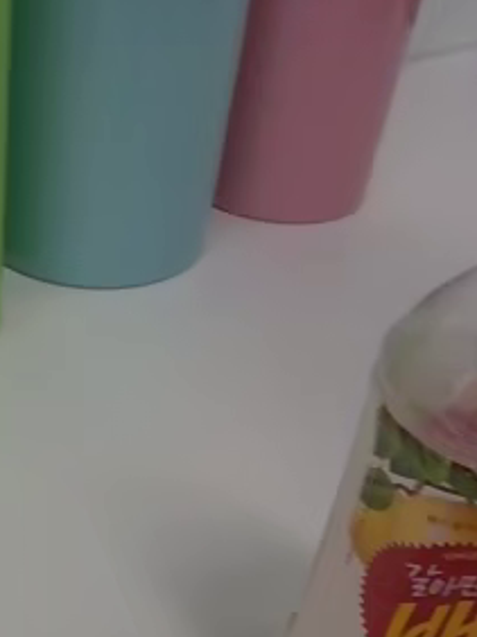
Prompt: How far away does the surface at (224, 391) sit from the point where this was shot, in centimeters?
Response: Approximately 46.2 cm

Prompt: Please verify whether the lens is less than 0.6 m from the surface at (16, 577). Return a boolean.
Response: True

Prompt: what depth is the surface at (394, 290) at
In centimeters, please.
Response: Approximately 57.5 cm

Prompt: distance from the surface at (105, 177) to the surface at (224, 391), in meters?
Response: Approximately 0.132 m

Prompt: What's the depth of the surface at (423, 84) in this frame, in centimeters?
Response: Approximately 92.3 cm

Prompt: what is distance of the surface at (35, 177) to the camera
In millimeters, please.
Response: Approximately 484 mm

